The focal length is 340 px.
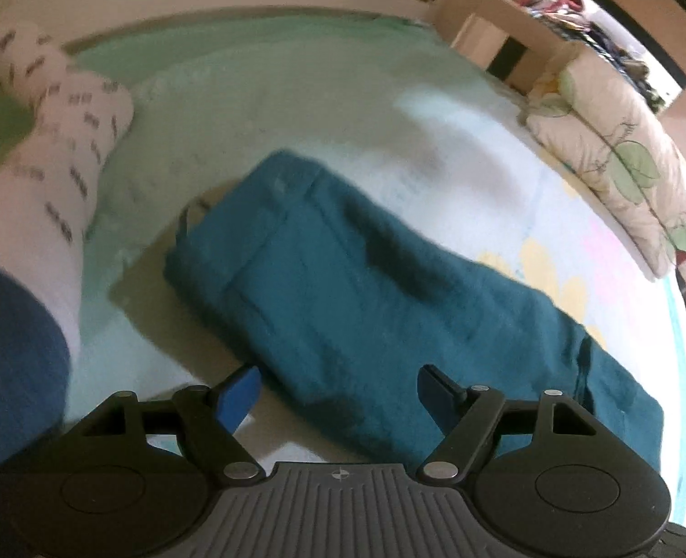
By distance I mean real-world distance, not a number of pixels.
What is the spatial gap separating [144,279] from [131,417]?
0.143 meters

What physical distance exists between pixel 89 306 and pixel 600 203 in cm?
95.2

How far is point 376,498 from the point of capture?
0.052 meters

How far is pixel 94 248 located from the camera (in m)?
0.188

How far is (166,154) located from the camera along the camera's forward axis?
254 mm

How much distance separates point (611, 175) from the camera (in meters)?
0.581

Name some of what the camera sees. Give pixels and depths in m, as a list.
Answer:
- bedsheet [297,109]: 0.359 m

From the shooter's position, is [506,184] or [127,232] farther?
[506,184]

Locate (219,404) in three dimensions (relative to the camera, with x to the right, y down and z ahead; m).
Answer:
(-0.036, 0.036, 0.090)

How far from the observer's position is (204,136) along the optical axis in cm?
28.2

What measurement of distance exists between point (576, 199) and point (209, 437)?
2.475ft

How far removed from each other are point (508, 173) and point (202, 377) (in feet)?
1.662

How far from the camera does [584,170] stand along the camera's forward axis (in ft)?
2.042

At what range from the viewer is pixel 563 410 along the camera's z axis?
76mm

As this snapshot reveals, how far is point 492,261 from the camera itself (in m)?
0.327

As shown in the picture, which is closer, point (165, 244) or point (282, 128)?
point (165, 244)

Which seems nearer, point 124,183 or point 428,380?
point 428,380

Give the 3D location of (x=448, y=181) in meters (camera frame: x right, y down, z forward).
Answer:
(0.125, -0.117, 0.382)
